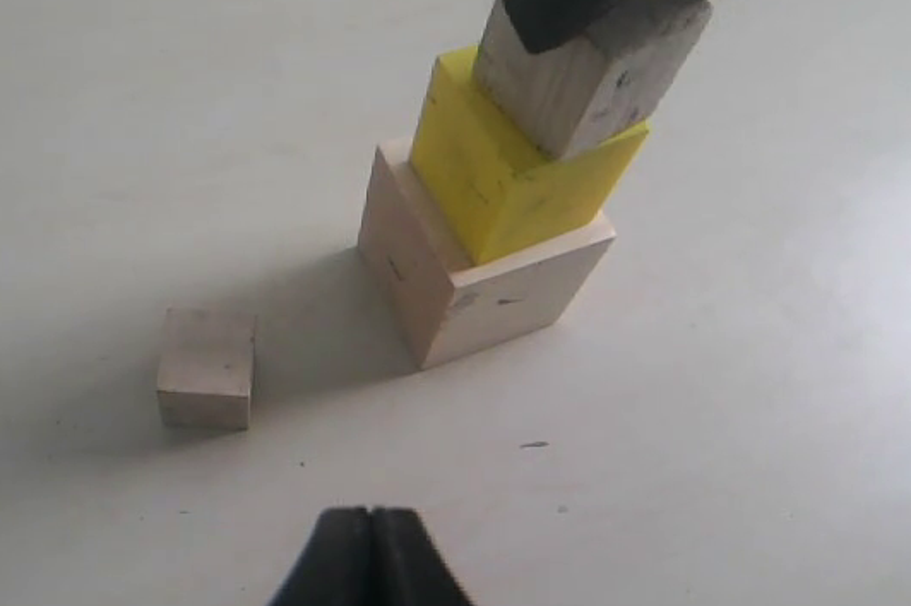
Picture the camera frozen in place: which way must the greyish-white cube at (206, 367) move to reach the horizontal centre of the image?
right

Compared to the tan cube at (458, 308), does the greyish-white cube at (206, 367) lie to the left or the right in this wrist-camera image?
left

Looking at this image, is the greyish-white cube at (206, 367) narrow enough for a gripper whose fingers open to 2.8 in? Reply YES or NO.
YES

